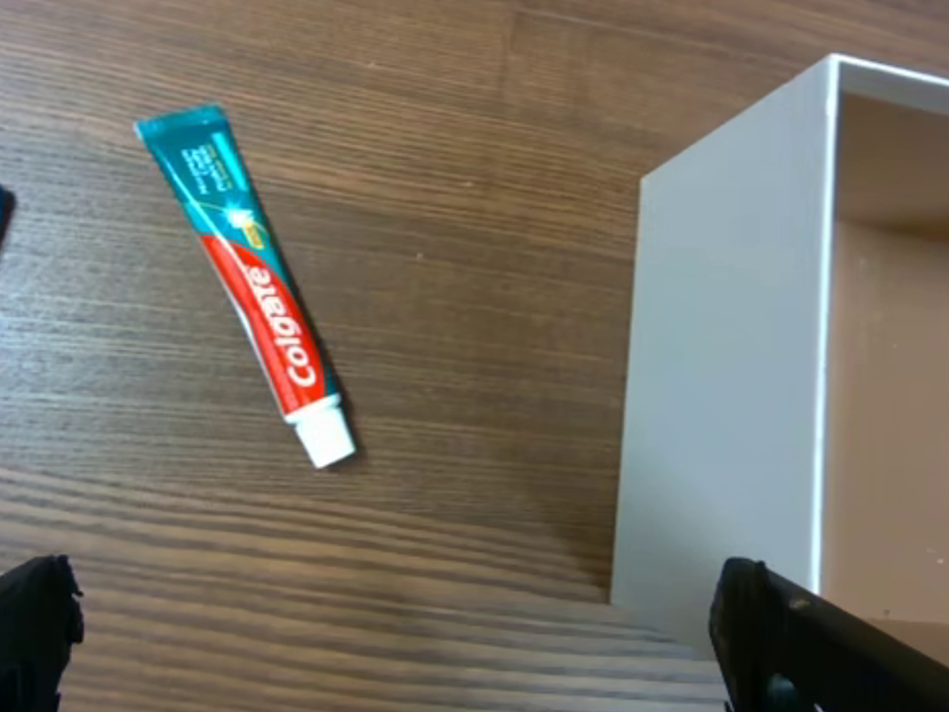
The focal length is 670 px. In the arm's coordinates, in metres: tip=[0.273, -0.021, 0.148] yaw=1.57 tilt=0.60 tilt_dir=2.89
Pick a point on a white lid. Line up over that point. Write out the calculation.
White lid: at (322, 426)
Spot straight below the gripper: (321, 492)
Error right in the picture ≈ -0.002 m
Error up in the picture ≈ 0.025 m
Picture right, in the arm's axes = (cos(yaw), sin(yaw)) = (cos(1.57), sin(1.57)) = (0.001, 1.000)
Picture up, in the arm's axes = (-sin(yaw), cos(yaw)) = (-1.000, 0.001)
Move = error right × picture right + error up × picture up = -0.002 × (0.001, 1.000) + 0.025 × (-1.000, 0.001) = (-0.025, -0.002) m
Target = tip + move = (0.273, -0.021) + (-0.025, -0.002) = (0.248, -0.023) m
Length of the move = √((-0.025)² + (-0.002)²) = 0.025 m
Already lined up (within 0.02 m)? 0.025 ≥ 0.02, so no
